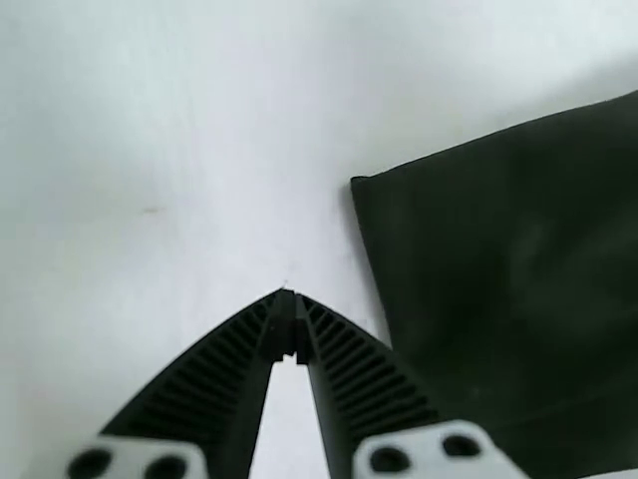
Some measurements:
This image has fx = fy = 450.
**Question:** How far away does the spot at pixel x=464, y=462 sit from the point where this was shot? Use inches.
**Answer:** 2.9

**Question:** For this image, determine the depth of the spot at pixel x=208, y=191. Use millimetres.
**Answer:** 214

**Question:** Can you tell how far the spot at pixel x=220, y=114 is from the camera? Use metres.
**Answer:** 0.210

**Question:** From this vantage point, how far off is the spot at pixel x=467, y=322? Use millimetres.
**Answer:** 206

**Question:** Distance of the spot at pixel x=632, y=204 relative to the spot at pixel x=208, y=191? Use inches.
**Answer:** 7.3

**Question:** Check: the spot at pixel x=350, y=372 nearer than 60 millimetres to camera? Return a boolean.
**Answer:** False

